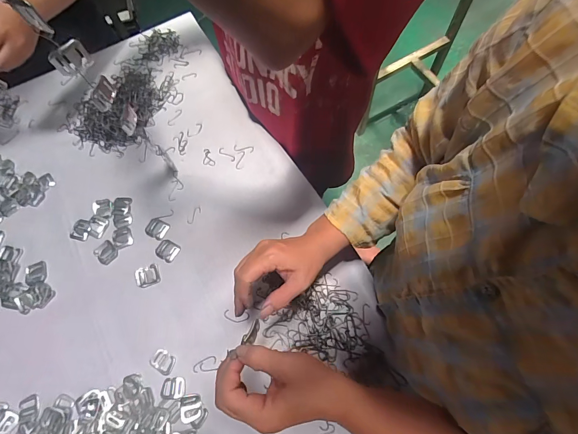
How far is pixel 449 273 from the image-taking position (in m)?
0.272

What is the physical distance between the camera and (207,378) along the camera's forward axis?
0.453m

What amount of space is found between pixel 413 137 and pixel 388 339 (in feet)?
0.873

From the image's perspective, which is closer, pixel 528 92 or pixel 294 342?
pixel 528 92

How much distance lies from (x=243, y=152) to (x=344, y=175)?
0.627 ft

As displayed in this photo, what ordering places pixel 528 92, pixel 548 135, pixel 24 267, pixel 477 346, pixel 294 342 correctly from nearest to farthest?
pixel 548 135, pixel 528 92, pixel 477 346, pixel 294 342, pixel 24 267

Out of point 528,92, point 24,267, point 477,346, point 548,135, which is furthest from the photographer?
point 24,267

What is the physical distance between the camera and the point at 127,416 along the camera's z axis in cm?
43.2

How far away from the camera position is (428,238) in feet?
0.953

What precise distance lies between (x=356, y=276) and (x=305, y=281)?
0.462 feet

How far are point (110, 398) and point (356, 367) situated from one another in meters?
0.338

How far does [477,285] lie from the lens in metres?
0.248

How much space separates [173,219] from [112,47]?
445 mm

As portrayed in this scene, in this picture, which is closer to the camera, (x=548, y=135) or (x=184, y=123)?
(x=548, y=135)

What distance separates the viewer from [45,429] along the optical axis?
1.420 feet

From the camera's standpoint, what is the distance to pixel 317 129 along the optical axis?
522mm

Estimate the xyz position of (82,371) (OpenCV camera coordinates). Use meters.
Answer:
(-0.291, 0.218, 0.462)

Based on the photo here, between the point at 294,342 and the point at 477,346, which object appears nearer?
the point at 477,346

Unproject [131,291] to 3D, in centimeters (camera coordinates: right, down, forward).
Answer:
(-24.2, 11.5, 50.1)

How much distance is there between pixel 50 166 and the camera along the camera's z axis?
596 mm

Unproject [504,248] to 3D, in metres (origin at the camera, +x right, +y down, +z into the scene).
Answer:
(0.151, 0.022, 0.228)

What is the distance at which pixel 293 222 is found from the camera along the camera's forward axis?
0.531 metres

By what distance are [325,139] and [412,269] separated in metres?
0.293
